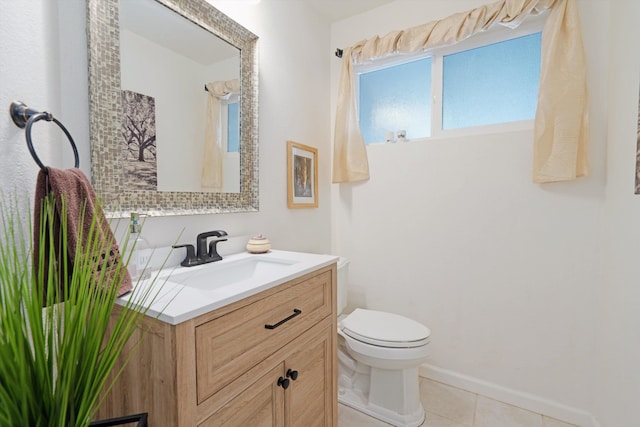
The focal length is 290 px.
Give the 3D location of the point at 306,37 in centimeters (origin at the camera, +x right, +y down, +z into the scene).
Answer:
(-9, -118, 195)

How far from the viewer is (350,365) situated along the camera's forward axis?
1.78 metres

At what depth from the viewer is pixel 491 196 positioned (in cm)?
174

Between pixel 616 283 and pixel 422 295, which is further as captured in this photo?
pixel 422 295

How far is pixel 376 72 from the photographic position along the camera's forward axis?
7.14 ft

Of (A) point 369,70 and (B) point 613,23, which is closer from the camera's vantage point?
(B) point 613,23

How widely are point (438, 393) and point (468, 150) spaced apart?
152cm

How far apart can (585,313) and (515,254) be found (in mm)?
427

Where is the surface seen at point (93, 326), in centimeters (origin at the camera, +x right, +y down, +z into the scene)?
(-41, 21, 53)

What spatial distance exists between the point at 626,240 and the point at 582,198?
349 millimetres

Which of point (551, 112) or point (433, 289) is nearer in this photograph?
point (551, 112)

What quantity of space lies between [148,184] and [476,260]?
1.80 metres

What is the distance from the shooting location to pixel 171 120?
1.16 m

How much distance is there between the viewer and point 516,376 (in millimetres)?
1707

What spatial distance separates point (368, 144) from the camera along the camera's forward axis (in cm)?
216

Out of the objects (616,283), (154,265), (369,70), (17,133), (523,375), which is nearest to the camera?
(17,133)

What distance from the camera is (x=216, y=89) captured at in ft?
4.42

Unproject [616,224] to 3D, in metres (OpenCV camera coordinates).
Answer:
(1.36, 0.05, 1.34)

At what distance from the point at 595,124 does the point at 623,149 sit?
0.27 meters

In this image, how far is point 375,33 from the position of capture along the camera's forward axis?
6.73 ft

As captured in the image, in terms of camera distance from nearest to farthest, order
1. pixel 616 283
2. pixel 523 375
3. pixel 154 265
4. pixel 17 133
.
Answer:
pixel 17 133 → pixel 154 265 → pixel 616 283 → pixel 523 375

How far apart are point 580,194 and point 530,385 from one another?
3.65ft

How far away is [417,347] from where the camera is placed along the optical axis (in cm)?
148
